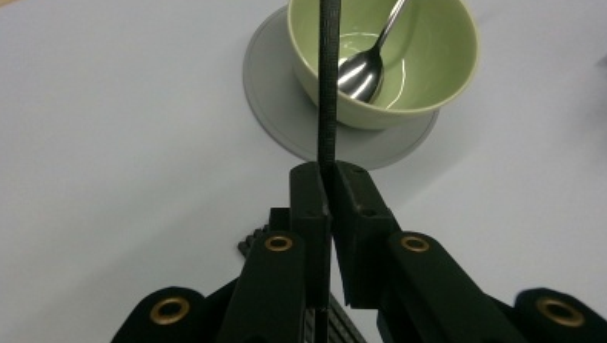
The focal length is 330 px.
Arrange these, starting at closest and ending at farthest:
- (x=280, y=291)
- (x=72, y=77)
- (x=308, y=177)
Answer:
1. (x=280, y=291)
2. (x=308, y=177)
3. (x=72, y=77)

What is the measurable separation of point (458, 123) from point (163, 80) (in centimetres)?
23.3

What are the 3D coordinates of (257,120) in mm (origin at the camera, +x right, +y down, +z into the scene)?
(-34, -38, 246)

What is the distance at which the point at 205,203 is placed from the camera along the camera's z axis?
0.223 metres

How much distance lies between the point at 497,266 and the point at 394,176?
95 millimetres

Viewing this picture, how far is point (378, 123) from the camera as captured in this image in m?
0.208

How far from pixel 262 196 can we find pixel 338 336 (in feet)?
0.332

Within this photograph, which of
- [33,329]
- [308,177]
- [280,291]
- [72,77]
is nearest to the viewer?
[280,291]

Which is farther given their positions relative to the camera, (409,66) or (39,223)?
(409,66)

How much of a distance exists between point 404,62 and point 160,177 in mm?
201

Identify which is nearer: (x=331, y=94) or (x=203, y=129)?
(x=331, y=94)

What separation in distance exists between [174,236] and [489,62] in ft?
0.971

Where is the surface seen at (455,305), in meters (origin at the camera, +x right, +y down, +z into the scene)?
(0.025, 0.022, 0.055)

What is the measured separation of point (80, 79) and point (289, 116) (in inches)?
6.13

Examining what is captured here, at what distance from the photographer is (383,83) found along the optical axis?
0.848ft

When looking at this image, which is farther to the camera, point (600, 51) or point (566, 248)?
point (600, 51)

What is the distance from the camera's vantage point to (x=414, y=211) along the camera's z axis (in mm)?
242

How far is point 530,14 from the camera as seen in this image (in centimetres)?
32.3

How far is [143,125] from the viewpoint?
0.234 m

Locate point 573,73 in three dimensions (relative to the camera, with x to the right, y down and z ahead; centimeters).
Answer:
(24.6, -9.0, 30.6)

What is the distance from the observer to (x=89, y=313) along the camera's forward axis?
0.195 m

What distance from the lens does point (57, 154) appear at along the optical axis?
0.220 meters

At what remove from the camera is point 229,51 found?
0.862 ft
